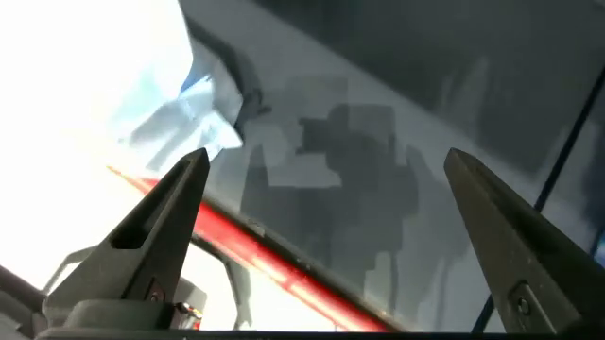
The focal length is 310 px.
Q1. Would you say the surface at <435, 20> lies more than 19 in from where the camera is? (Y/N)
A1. N

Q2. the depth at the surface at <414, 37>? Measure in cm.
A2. Looks like 24.0 cm.

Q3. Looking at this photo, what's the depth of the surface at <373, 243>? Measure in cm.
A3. It's about 20.7 cm away.

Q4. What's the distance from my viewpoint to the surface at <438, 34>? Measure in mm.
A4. It's about 241 mm away.

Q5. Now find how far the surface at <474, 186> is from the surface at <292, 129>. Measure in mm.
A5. Roughly 136 mm.

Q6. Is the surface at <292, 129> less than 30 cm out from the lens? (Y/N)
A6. Y

